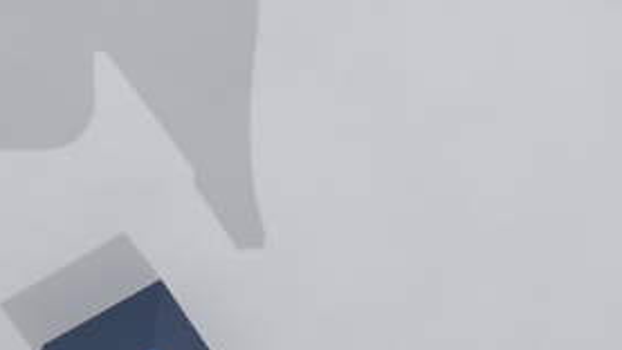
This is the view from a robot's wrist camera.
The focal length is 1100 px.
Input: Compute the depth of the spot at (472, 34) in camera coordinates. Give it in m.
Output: 0.221 m
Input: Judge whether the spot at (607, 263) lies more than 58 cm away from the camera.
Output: Nope
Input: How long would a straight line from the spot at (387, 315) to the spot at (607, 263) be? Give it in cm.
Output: 4.7 cm
